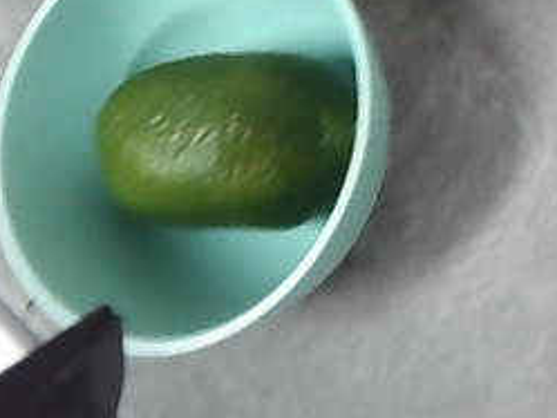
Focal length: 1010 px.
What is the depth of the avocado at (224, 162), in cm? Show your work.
Real size ≈ 4.7 cm
Endpoints: (223, 227), (227, 55)
Apparent size = sqrt((227 - 223)^2 + (227 - 55)^2) = 172 px
Distance = focal length * real size / apparent size = 1010 * 4.7 / 172 = 27.6 cm
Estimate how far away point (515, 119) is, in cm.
29.1
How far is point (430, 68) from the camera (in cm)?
30.5
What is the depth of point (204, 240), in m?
0.311
